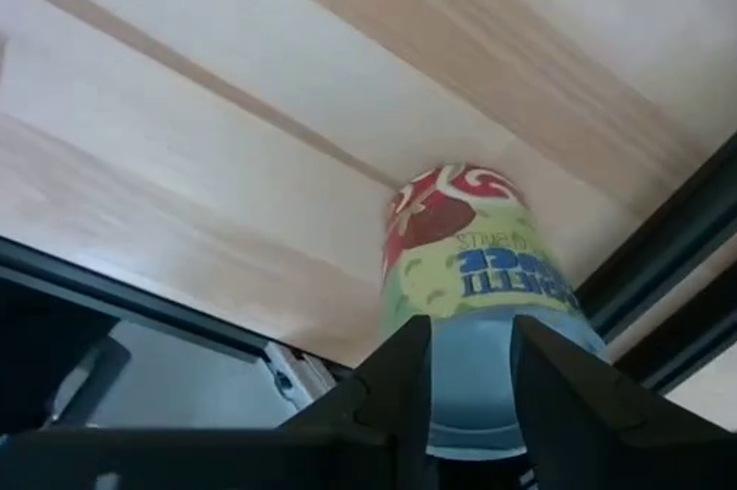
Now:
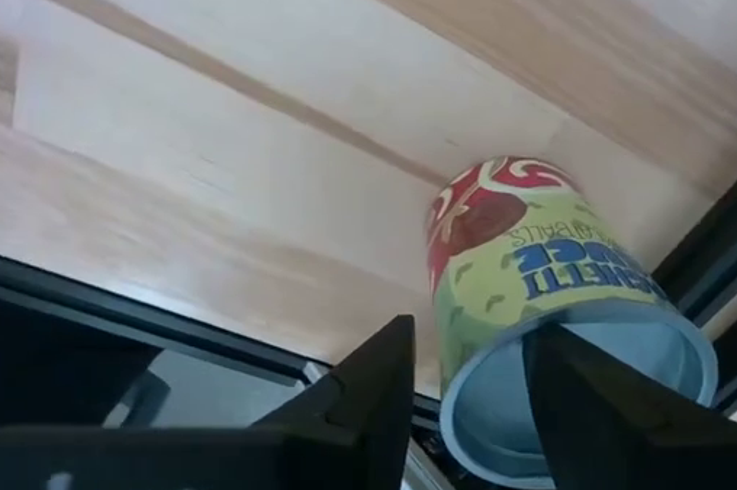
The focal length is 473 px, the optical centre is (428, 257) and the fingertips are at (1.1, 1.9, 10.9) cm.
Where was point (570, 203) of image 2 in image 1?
[513, 216]
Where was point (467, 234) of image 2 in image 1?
[420, 232]
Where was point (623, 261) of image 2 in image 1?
[548, 273]
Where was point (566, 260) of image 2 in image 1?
[500, 266]
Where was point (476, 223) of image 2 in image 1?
[429, 223]
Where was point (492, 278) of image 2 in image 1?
[436, 275]
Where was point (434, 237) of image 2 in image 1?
[391, 228]
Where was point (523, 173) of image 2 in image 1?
[476, 182]
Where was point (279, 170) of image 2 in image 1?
[251, 168]
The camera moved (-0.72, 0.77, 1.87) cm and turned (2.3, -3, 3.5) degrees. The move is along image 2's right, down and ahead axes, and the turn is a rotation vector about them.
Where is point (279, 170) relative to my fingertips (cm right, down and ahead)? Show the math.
Same point in image 1: (251, 168)
Lens distortion: small
Without the rotation = (251, 168) rotated by (-2.3, 3, -3.5) degrees = (275, 199)
Shift in y = 199 - 170 = 29 px
Pixels from centre = 199 - 257 = -58 px
Depth = (focal length · move down - pixels from centre · move ahead) / shift = (473 · 0.77 - (-58) · 1.87) / 29 = (364.21 - (-108.46)) / 29 = 472.67 / 29 = 16.3 cm
Right of the camera = (x - centre x) · depth / focal length = (279 - 428) · 16.3 / 473 = -5.1 cm
Down from the camera = (y - centre y) · depth / focal length = (170 - 257) · 16.3 / 473 = -3.0 cm
Offset = (right, down, depth) - fingertips = (-5.1, -3.0, 16.3) - (1.1, 1.9, 10.9) = (-6.2, -4.9, 5.4) cm
Is that point where the fingertips would close? no
